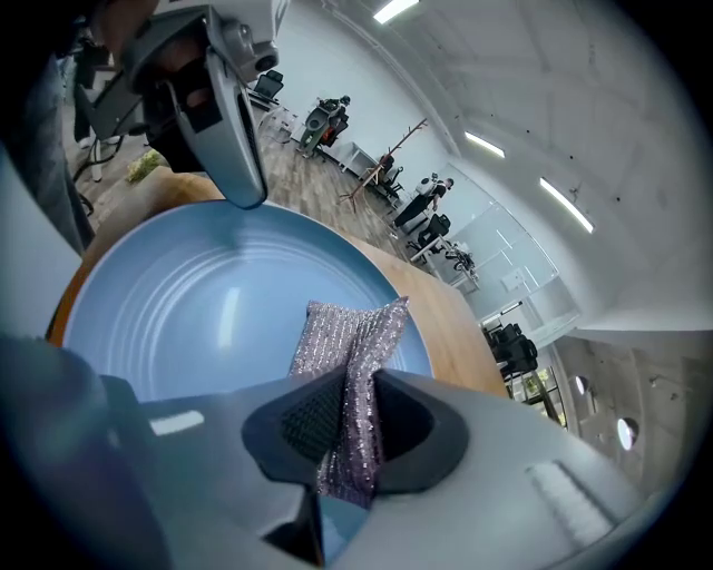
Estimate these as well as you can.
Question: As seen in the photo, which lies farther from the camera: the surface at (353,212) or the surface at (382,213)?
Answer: The surface at (382,213) is more distant.

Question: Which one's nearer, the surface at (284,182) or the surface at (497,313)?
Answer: That's the surface at (284,182).

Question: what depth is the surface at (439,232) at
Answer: That's 2.96 metres.

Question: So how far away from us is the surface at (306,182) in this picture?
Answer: Depth: 2.19 metres.

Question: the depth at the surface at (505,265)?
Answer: It's 2.94 metres away.

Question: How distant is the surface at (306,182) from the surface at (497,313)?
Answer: My estimate is 4.37 metres.

